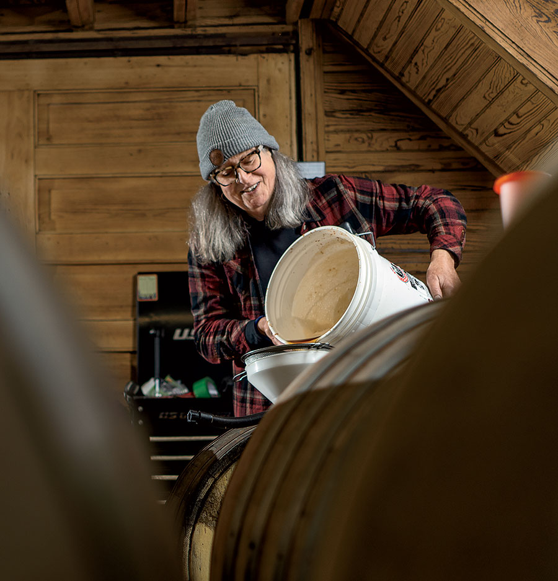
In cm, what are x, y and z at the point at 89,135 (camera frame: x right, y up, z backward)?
(-104, 85, -323)

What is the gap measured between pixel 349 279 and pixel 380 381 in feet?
2.64

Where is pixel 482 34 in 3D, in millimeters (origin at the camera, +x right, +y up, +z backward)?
(772, 971, -2229)

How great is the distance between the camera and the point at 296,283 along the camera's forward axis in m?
1.04

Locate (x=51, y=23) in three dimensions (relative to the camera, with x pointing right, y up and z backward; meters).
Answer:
(-1.27, 1.50, -3.29)

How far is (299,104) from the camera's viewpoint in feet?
10.6

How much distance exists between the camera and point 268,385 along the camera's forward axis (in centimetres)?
77

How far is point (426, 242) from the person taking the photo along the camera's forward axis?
304 centimetres

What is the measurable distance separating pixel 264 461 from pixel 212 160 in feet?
4.77

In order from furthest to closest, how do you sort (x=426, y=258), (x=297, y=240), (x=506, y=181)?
1. (x=426, y=258)
2. (x=297, y=240)
3. (x=506, y=181)

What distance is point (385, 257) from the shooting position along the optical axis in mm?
3029

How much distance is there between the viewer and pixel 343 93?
3.19 m

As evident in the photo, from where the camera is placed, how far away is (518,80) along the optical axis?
7.82 ft

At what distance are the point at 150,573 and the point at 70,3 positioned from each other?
11.2ft

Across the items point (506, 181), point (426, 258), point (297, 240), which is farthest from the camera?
point (426, 258)

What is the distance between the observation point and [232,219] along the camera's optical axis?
171 centimetres

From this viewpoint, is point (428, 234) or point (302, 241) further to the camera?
point (428, 234)

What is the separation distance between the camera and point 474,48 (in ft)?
8.00

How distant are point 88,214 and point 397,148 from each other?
5.56ft

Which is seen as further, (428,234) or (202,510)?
(428,234)

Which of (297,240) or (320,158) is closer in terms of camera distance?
(297,240)

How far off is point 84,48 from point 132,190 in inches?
33.6

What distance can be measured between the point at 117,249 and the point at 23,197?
0.60 m
